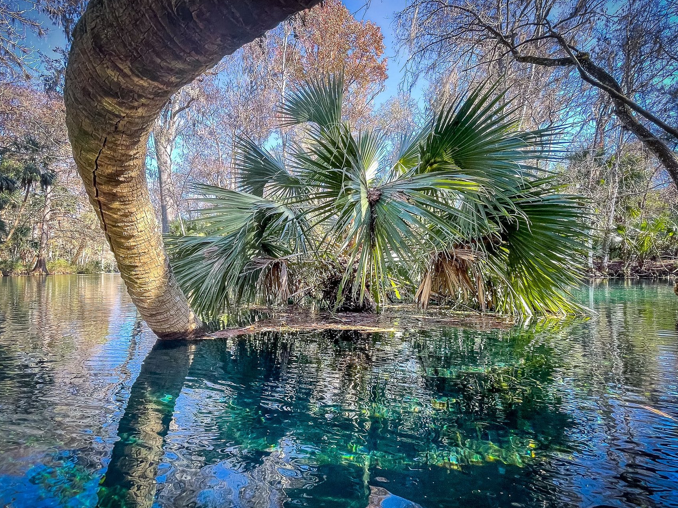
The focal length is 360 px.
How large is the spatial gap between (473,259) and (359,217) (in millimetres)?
1342

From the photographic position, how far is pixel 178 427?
5.98ft

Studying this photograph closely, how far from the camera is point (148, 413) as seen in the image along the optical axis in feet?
6.50

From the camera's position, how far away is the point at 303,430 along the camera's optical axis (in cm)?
183

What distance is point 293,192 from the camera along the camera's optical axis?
4619mm

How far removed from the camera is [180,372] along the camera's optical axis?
278 centimetres

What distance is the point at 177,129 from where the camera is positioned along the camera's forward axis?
13.4 meters

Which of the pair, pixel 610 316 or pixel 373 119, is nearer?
pixel 610 316

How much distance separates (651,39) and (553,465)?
6.45 metres

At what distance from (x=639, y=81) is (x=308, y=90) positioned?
525 cm

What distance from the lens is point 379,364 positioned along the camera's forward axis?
304cm

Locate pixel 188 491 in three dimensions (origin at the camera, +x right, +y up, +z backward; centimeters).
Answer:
(-57, -90, -129)

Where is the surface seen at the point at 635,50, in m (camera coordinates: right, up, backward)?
(4.21, 2.90, -5.34)

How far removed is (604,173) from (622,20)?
268 inches

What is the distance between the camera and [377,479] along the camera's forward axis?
143 cm

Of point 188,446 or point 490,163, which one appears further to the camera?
point 490,163

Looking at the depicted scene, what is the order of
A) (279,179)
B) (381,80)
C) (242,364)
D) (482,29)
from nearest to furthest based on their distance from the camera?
(242,364) < (279,179) < (482,29) < (381,80)

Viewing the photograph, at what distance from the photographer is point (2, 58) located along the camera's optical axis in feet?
13.6

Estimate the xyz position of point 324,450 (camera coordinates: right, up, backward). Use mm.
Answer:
(-67, -920, -1638)

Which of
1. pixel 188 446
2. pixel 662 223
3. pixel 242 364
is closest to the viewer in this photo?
pixel 188 446

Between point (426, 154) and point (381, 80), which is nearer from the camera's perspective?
point (426, 154)

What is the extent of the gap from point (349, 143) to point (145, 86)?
7.50 ft

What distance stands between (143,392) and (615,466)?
259 centimetres
